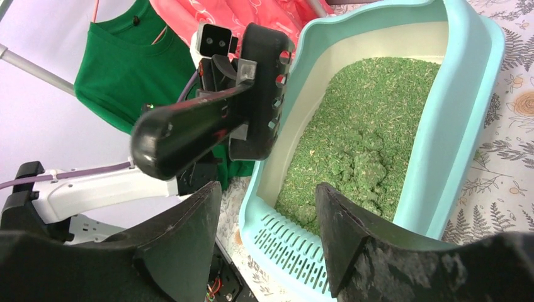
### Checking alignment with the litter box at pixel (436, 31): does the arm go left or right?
Right.

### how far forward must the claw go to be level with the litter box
About 34.5 centimeters.

